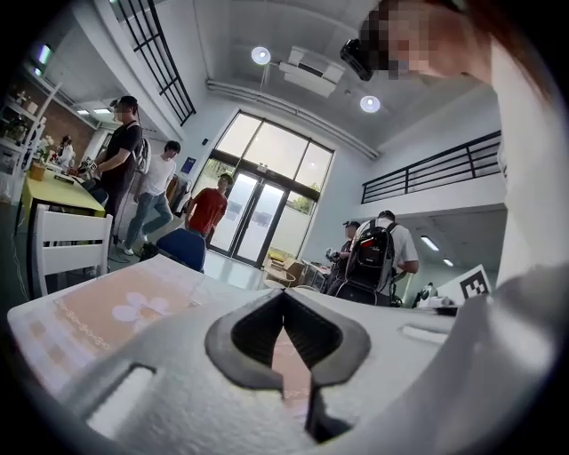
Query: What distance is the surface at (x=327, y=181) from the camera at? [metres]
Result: 3.90 metres
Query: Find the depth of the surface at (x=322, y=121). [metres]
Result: 3.46 metres
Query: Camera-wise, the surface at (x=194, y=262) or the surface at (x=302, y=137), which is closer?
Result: The surface at (x=194, y=262)
